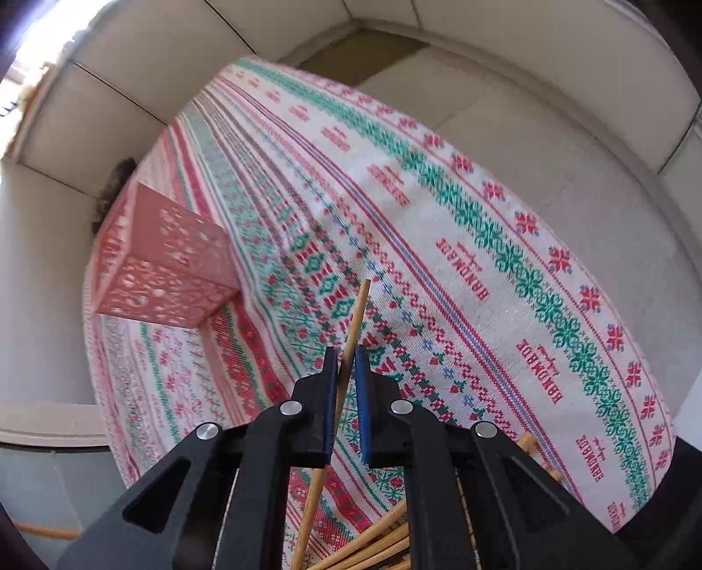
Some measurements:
How far are the point at (x=449, y=380) and the point at (x=203, y=163) from each other?
1. 7.2 inches
2. 11.3 inches
Answer: 2. 11.3 inches
Could you estimate how far the point at (x=203, y=163) is from the camera?
1. 9.1 inches
2. 16.6 inches
Answer: 1. 9.1 inches
Please report the distance between the lens and the point at (x=143, y=340).
1. 8.2 inches
2. 13.8 inches
Answer: 1. 8.2 inches
What is the distance between the camera and the point at (x=261, y=219)?
1. 2.9 inches
2. 10.0 inches
3. 6.6 inches
4. 4.4 inches
Answer: 3. 6.6 inches
Could you estimate how far the point at (x=243, y=140) is from the camera?
1. 4.3 inches
2. 8.2 inches
Answer: 2. 8.2 inches
